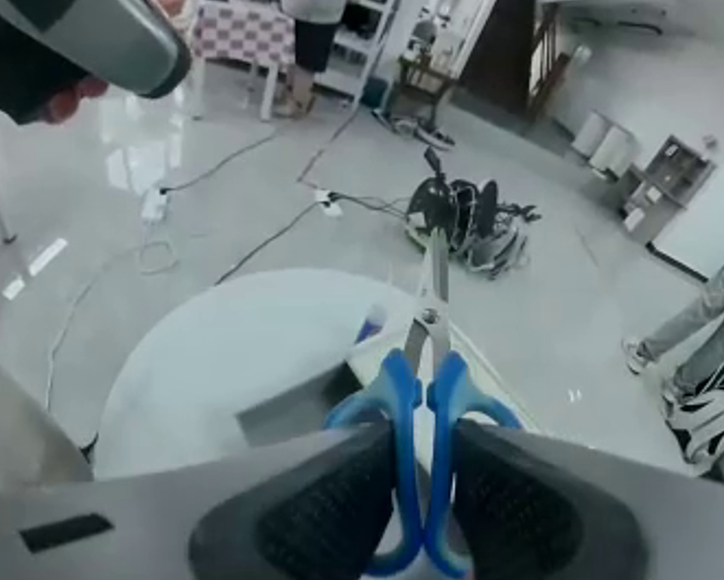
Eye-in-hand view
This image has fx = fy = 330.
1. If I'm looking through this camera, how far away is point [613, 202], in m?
About 3.385 m.
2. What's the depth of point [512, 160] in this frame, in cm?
It's roughly 334.2 cm from the lens.
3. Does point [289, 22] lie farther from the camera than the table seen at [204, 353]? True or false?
True
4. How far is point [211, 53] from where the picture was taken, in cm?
Around 172.9 cm.
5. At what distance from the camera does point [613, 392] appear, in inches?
That's 52.2 in.
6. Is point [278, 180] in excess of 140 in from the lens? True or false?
False
